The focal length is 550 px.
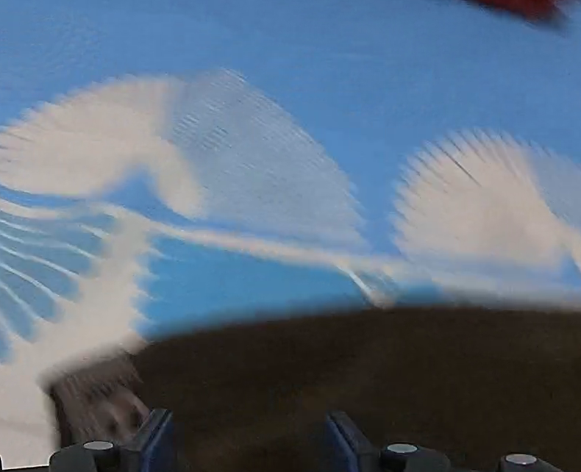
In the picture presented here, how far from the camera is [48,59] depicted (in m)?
0.449

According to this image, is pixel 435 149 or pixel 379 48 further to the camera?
pixel 379 48

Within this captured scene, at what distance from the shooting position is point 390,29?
0.550 metres

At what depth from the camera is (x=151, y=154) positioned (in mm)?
378

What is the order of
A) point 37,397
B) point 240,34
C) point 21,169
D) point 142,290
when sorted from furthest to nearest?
1. point 240,34
2. point 21,169
3. point 142,290
4. point 37,397

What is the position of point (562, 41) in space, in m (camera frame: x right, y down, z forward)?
(0.356, -0.261, 0.624)

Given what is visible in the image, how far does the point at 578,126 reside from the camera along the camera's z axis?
1.619ft

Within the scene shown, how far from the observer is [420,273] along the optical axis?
340 millimetres

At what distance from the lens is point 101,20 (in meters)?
0.500

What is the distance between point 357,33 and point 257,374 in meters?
0.401

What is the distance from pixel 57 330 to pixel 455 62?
44.9 cm

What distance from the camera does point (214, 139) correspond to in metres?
0.396

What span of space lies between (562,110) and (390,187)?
25.8 cm

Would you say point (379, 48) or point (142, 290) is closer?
point (142, 290)

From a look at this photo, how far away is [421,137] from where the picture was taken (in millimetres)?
433

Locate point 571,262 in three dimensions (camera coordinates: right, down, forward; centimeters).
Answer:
(20.8, 1.5, 36.9)

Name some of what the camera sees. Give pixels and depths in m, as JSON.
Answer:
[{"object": "blue bedspread", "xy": [341, 42], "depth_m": 0.515}]

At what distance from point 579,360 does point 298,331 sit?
17.8cm
